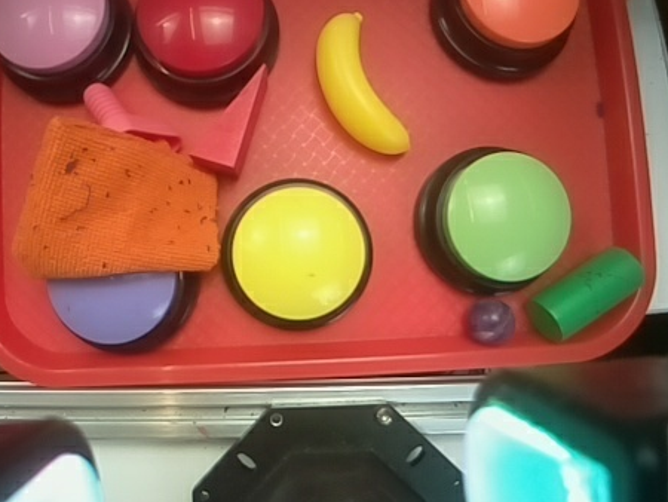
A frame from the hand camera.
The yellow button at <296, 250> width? 8.0 centimetres.
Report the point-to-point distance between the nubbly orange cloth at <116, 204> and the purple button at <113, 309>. 6.2 centimetres.
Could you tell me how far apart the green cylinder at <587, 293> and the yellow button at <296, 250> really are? 16.7 centimetres.
